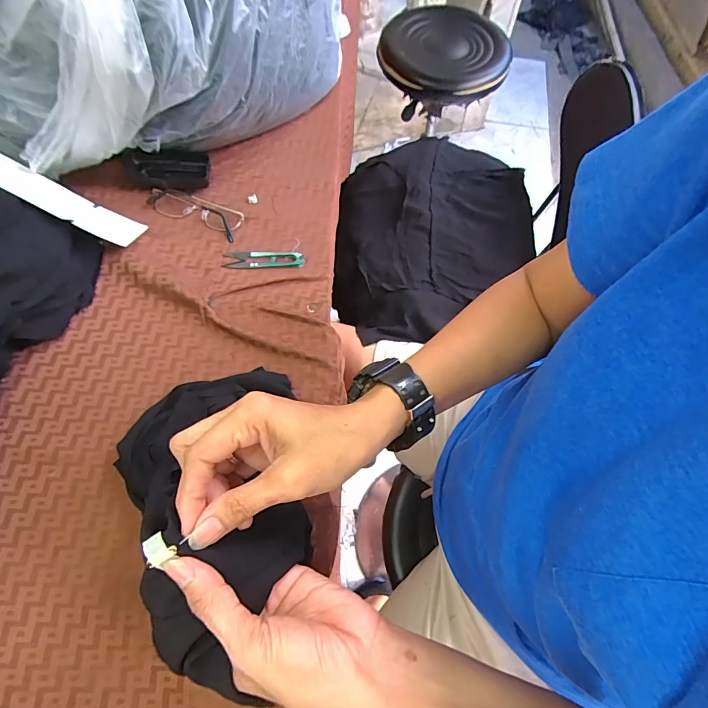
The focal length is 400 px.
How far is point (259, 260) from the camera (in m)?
0.506
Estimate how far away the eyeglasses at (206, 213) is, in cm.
53.0
